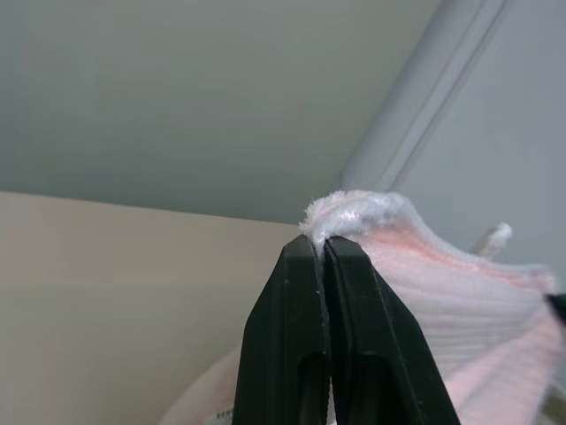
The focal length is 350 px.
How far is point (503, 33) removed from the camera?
829 millimetres

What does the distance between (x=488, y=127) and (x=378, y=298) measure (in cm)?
97.0

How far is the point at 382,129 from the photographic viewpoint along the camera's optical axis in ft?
3.41

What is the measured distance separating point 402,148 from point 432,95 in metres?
0.16

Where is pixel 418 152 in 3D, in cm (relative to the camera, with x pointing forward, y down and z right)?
(99.4, -17.4, 38.6)

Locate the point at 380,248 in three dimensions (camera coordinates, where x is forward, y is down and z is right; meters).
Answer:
(0.111, 0.011, 0.031)

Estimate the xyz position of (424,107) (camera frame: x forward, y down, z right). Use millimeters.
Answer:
(949, -290, 384)

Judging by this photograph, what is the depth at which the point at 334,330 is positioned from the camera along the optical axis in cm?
6.9

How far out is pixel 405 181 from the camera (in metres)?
1.02

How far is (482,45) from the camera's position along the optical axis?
0.85 meters

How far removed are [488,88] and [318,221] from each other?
3.168 feet

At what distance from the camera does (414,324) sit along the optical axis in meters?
0.07

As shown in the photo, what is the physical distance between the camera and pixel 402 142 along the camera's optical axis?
3.282 ft

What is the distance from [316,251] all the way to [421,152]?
995mm

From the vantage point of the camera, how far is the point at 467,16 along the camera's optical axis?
868 mm

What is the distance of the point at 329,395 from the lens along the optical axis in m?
0.07
